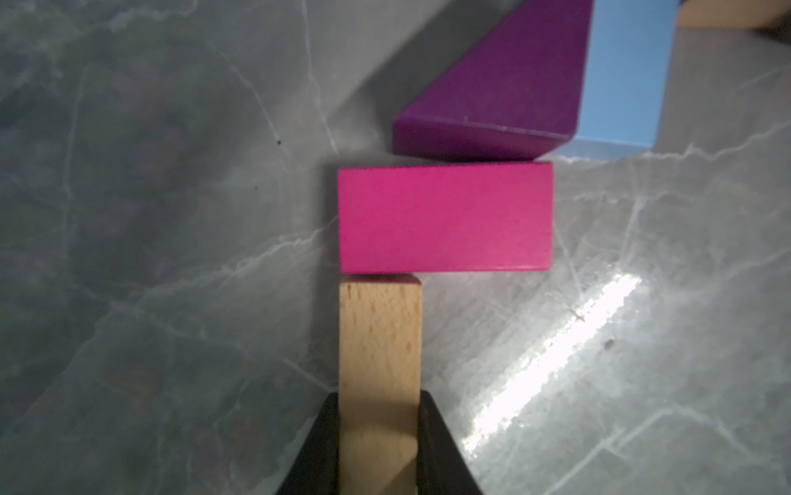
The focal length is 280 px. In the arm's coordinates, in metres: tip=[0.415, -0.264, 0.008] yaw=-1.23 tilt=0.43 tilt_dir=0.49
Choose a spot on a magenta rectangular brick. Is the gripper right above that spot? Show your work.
Magenta rectangular brick: at (438, 217)
Spot straight below the gripper: (384, 405)
Error right in the image: about 0.016 m
Error up in the image: about 0.059 m
Image right, in the arm's axes = (cos(yaw), sin(yaw)) = (cos(-1.23), sin(-1.23)) = (0.334, -0.942)
Image up, in the arm's axes = (-sin(yaw), cos(yaw)) = (0.942, 0.334)
Move = error right * image right + error up * image up = 0.016 * (0.334, -0.942) + 0.059 * (0.942, 0.334) = (0.061, 0.005) m
New position = tip + move = (0.415, -0.264) + (0.061, 0.005) = (0.476, -0.259) m
Length of the move = sqrt(0.061^2 + 0.005^2) = 0.061 m
Lined up (within 0.02 m)? 0.061 >= 0.02, so no
